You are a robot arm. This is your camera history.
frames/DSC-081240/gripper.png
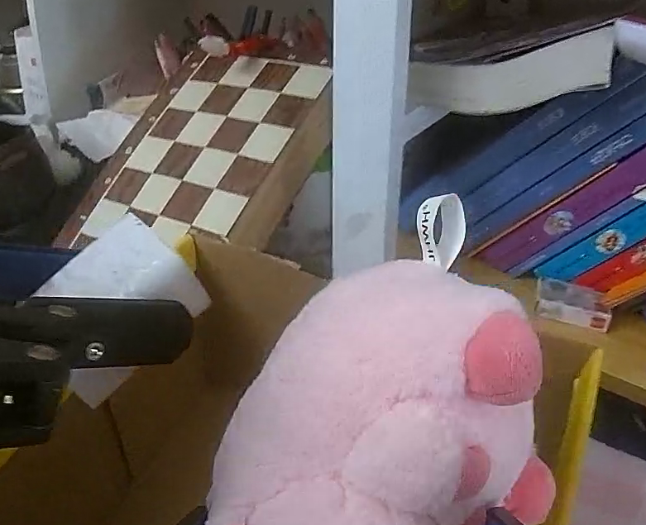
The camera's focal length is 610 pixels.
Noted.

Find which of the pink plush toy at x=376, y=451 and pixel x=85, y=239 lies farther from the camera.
pixel x=85, y=239
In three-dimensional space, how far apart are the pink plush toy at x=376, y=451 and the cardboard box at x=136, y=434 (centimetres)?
roughly 27.4 cm
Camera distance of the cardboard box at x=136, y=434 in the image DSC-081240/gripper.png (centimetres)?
roughly 34.6 cm
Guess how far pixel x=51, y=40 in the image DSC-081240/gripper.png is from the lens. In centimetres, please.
roughly 60.0 cm
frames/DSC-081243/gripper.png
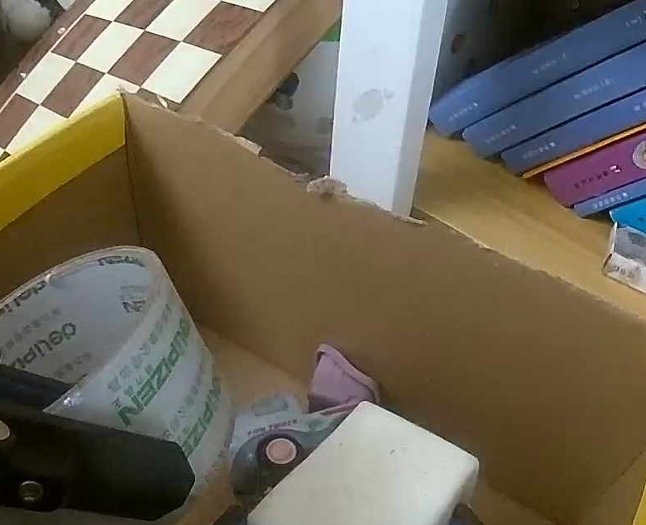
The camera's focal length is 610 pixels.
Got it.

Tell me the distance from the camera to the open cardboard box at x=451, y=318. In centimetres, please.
roughly 20.1 cm
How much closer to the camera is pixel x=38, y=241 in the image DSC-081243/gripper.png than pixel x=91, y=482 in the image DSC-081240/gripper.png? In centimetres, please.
8.4 cm
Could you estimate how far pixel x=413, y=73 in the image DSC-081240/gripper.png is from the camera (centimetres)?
roughly 37.6 cm
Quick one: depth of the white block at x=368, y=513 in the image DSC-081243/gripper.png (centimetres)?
roughly 12.8 cm
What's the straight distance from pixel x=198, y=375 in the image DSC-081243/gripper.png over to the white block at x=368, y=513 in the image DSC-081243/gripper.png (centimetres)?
roughly 5.1 cm
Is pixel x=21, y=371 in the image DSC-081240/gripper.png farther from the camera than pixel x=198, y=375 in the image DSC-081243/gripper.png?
no
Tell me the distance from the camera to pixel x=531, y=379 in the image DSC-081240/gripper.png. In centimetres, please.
roughly 11.1 cm
